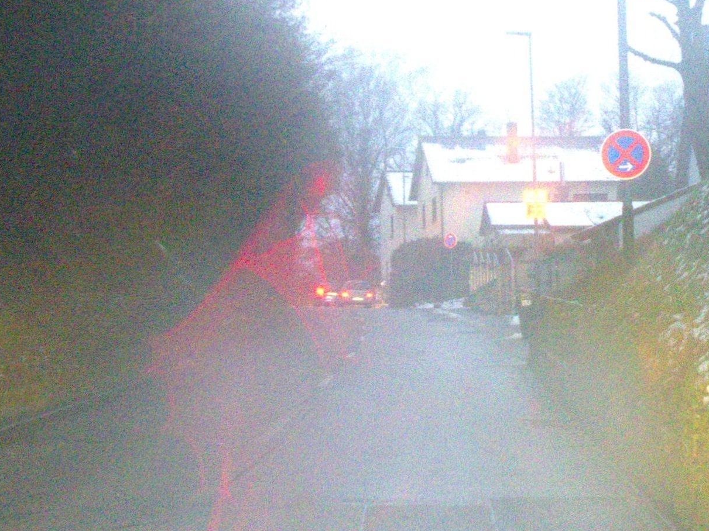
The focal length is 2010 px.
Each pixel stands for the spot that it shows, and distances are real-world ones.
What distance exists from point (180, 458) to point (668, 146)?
9.18 metres

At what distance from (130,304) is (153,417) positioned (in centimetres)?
1058

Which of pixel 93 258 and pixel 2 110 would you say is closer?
pixel 2 110

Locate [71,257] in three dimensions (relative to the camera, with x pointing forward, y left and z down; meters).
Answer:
(31.44, 4.42, -0.13)

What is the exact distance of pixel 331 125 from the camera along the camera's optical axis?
4118cm

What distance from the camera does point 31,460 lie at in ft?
56.5

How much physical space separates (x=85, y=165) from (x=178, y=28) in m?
8.29

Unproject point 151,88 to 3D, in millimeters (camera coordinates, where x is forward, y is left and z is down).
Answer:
(31013, 3129, -2721)

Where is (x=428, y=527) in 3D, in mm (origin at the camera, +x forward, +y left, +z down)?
(12239, -452, 1596)

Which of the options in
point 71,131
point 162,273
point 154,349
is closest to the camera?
point 71,131

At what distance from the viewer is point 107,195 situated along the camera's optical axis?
35.2m

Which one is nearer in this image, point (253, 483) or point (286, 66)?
point (253, 483)

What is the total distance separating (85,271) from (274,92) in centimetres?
450

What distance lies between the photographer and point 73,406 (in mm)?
23958

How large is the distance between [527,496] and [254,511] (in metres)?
2.15

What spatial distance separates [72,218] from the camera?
31.9 metres

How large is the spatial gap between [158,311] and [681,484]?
74.0ft

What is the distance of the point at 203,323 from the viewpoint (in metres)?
38.9

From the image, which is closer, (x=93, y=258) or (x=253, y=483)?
(x=253, y=483)

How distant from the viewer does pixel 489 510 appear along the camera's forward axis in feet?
41.8

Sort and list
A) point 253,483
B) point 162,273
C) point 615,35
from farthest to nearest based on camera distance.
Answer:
point 162,273, point 615,35, point 253,483

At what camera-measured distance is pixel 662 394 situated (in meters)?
14.7

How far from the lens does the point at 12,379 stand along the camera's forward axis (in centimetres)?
2167
